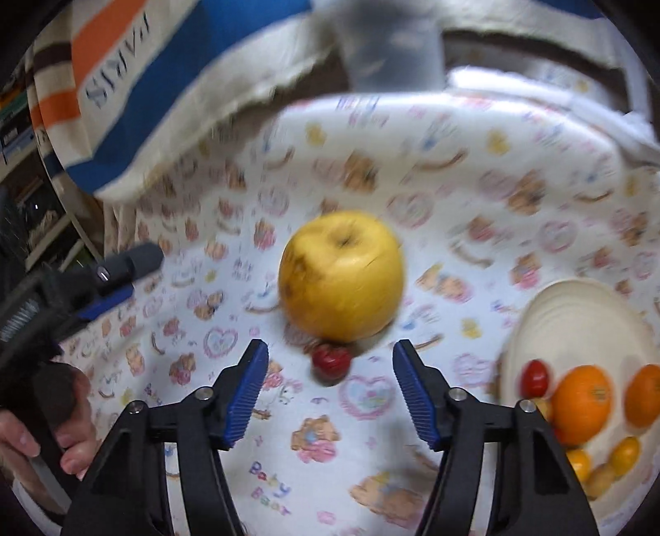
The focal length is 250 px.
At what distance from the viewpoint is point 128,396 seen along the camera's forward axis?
0.168m

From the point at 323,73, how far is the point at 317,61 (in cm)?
2.2

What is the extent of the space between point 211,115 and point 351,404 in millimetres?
233

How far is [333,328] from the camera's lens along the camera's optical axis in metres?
0.153

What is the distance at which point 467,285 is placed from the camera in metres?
0.192

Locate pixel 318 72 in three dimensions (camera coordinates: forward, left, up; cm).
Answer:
(16.8, 1.0, 18.0)

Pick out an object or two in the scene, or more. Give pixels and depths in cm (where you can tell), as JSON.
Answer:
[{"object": "teddy-bear tablecloth", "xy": [453, 215], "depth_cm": 17.8}, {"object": "small red fruit", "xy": [331, 360], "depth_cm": 15.3}, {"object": "big yellow fruit", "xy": [341, 276], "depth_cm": 13.9}, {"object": "cream plate", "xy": [578, 313]}]

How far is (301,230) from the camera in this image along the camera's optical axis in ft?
0.515

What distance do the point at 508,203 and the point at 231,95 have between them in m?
0.221

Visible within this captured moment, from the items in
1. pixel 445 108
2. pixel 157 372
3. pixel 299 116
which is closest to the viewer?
pixel 445 108

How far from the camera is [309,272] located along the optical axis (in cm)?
14.3

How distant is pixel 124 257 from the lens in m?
0.094

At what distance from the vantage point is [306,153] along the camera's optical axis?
0.613 ft

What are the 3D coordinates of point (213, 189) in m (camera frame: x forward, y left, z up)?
(0.258, 0.136, 0.102)

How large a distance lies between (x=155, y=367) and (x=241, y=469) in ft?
0.442

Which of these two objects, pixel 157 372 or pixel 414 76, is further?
pixel 157 372

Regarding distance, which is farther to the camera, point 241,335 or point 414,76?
point 241,335

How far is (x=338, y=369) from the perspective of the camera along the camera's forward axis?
0.503 ft
